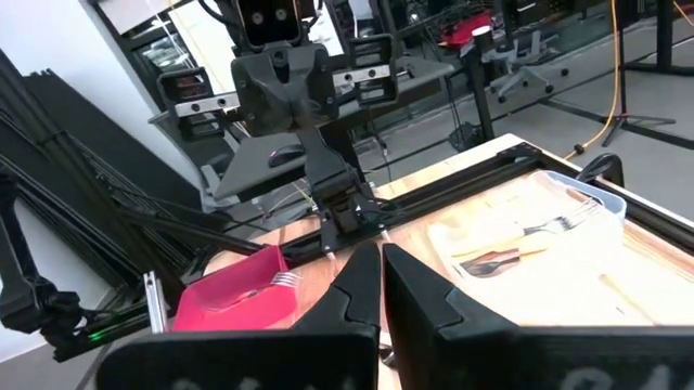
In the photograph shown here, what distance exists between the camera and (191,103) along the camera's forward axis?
0.899 feet

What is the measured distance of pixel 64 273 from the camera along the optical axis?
2.53 meters

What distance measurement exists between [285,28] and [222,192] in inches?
33.62

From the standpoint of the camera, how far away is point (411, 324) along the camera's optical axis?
7.2cm

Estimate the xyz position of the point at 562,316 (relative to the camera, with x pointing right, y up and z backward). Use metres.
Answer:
(0.229, -0.135, -0.382)

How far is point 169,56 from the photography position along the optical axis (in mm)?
3206

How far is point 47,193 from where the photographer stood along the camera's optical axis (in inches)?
89.20

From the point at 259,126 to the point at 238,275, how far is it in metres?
0.44

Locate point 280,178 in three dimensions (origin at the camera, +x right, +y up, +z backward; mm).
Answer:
(-216, 47, -1034)

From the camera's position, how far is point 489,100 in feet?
11.26

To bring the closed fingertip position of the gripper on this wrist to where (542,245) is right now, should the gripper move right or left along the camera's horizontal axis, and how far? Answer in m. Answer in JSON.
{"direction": "right", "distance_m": 0.225}

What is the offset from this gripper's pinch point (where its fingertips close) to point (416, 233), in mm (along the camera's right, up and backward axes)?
(100, -50, -505)

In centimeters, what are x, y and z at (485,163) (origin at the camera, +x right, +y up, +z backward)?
(25.7, 6.1, -68.5)

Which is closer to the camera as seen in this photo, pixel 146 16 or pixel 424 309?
pixel 424 309

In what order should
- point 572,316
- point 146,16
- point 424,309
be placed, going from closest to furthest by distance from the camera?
1. point 424,309
2. point 572,316
3. point 146,16

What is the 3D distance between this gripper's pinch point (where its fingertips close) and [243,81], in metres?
0.18

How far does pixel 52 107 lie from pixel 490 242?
309.0cm

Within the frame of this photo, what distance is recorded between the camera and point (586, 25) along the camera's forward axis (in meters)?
3.41

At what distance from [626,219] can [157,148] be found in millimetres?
3449

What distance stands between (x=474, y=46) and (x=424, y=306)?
2.41 meters

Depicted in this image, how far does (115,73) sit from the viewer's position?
297.1 centimetres

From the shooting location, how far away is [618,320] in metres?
0.35

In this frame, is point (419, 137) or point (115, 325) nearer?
point (115, 325)

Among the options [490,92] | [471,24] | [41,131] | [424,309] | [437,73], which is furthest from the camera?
[490,92]

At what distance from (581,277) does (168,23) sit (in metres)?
3.54

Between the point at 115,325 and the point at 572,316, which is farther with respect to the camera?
the point at 115,325

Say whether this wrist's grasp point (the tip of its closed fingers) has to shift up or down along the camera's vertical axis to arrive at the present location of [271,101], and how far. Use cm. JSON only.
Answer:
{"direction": "up", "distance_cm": 7.9}
